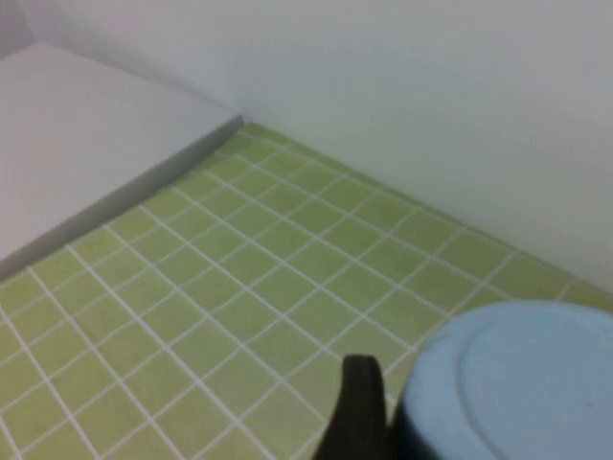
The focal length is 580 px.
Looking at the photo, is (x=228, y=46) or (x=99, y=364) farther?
(x=228, y=46)

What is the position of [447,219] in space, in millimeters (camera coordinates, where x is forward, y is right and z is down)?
(522, 134, -16)

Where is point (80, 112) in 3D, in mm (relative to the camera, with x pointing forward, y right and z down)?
(825, -309, -177)

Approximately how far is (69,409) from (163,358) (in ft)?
0.247

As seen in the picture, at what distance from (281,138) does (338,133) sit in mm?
107

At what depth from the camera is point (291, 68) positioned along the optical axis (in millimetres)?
593

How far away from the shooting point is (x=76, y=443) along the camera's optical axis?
1.339ft

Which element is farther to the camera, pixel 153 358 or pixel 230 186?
pixel 230 186

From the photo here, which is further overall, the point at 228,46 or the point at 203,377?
the point at 228,46

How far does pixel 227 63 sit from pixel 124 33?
24.4 centimetres

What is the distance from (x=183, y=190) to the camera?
0.643 meters

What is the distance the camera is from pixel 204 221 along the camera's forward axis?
0.588 meters

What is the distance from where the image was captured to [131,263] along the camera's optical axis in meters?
0.559

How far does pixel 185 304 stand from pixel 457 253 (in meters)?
0.234

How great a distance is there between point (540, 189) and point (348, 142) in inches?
8.22

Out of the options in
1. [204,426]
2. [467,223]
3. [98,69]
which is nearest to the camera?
[204,426]

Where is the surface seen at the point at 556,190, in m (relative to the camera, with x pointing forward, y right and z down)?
(0.434, 0.191, -0.035)

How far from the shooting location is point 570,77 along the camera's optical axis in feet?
1.241

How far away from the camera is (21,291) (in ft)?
1.842

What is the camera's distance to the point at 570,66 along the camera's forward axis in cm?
37.4

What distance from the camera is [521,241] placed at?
0.488 m

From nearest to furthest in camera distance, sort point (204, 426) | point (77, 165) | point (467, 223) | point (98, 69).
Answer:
1. point (204, 426)
2. point (467, 223)
3. point (77, 165)
4. point (98, 69)

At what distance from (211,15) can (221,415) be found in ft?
1.458
